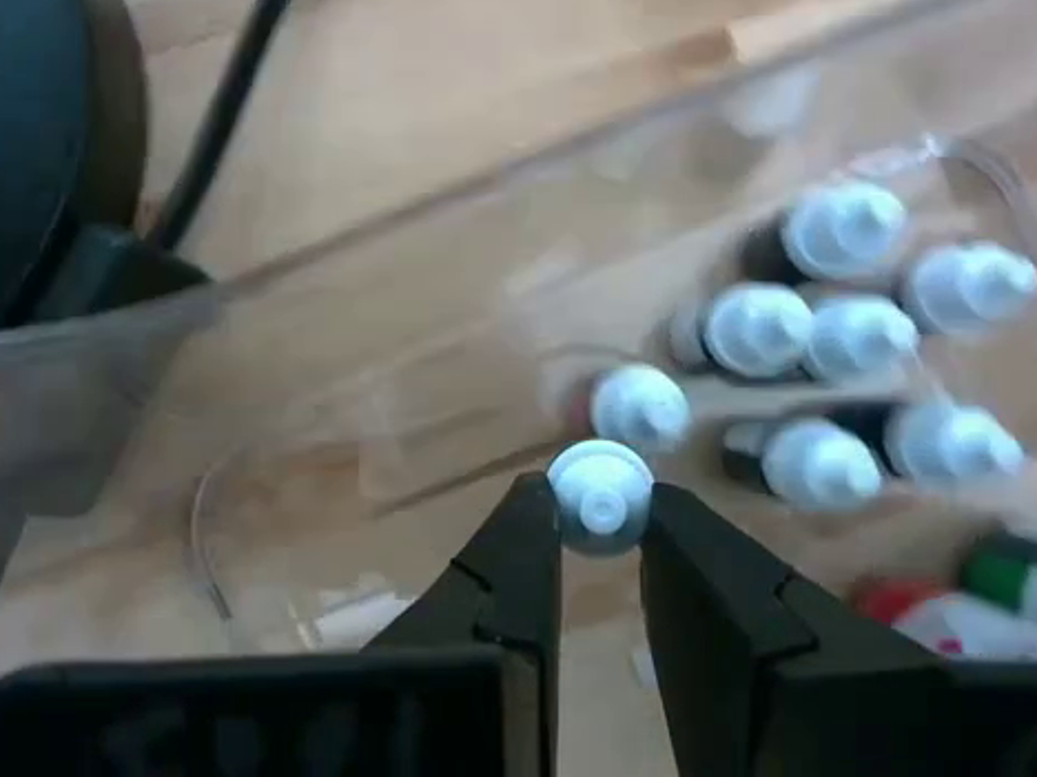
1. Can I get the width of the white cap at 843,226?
2.4 cm
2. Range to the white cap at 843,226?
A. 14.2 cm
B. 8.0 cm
A
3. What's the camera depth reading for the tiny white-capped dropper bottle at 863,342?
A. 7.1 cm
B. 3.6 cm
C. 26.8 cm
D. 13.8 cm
D
